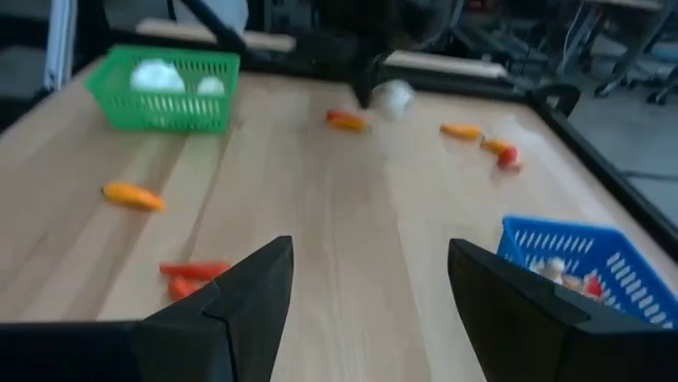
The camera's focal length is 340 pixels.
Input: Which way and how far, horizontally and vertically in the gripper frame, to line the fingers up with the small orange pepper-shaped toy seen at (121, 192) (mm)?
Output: left 212 mm / down 54 mm
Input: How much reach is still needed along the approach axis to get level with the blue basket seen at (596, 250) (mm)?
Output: ~172 mm
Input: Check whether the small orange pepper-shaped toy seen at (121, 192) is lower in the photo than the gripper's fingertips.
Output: no
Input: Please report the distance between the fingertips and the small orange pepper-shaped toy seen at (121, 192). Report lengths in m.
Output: ~0.292 m
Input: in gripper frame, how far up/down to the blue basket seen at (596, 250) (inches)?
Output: down 4.0 in
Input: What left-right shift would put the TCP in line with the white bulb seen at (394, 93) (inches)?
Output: right 2.0 in
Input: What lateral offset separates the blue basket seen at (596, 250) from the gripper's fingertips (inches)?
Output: right 8.6 in
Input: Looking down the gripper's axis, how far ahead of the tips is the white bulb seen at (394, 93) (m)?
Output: ~0.317 m
